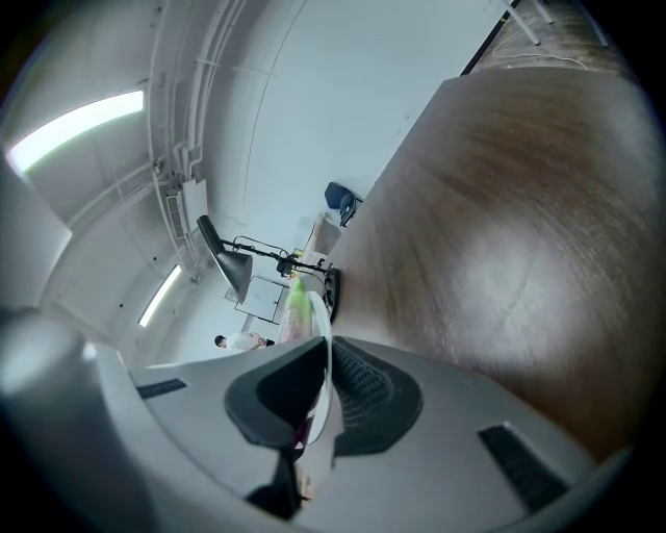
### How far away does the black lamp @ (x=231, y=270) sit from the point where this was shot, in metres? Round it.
0.42 metres.

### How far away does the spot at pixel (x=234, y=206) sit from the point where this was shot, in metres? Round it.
2.67 metres.

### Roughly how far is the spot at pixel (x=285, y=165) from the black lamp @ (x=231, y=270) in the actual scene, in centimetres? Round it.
223 centimetres.

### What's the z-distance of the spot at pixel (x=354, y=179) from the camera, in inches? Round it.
83 inches.

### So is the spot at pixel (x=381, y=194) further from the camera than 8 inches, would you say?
Yes.

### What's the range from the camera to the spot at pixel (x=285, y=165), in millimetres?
2055 millimetres.

